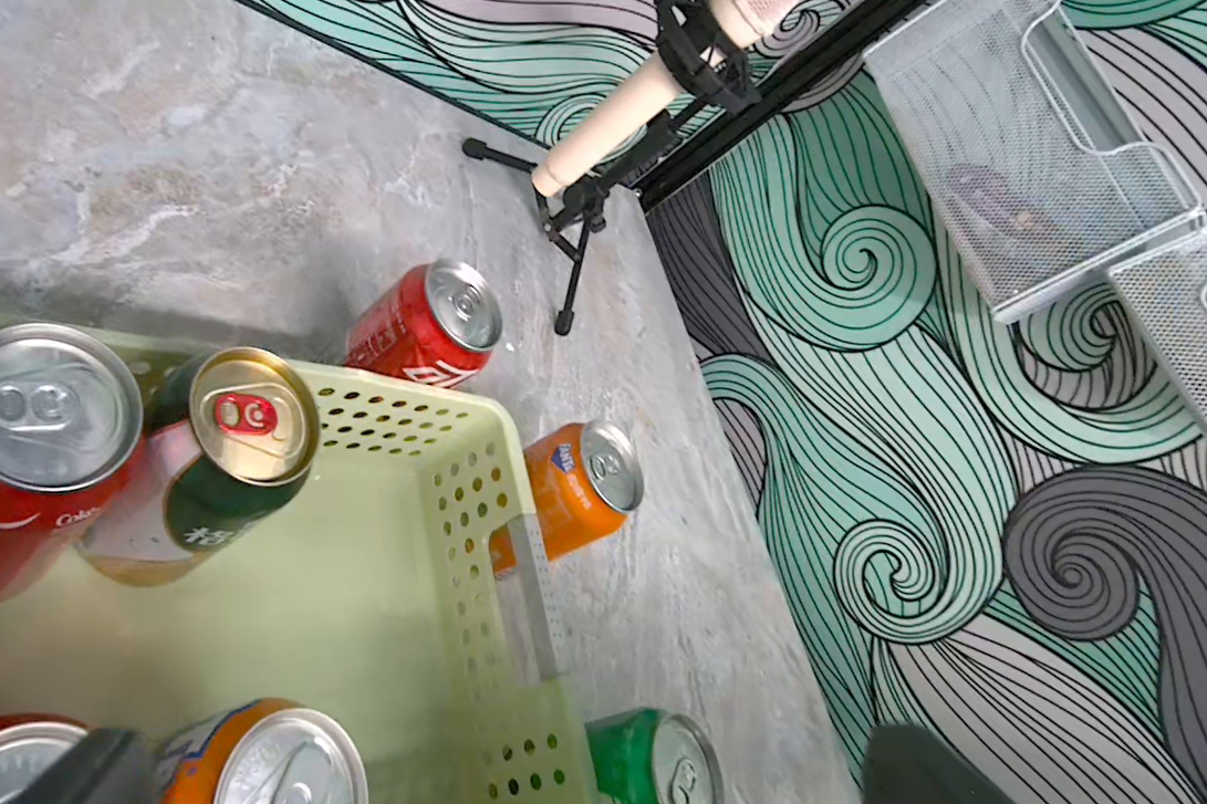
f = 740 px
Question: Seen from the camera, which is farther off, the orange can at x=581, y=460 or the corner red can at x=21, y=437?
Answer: orange can

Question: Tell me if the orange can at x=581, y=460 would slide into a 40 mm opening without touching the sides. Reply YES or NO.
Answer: NO.

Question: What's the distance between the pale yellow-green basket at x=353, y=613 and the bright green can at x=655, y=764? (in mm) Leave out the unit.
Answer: 169

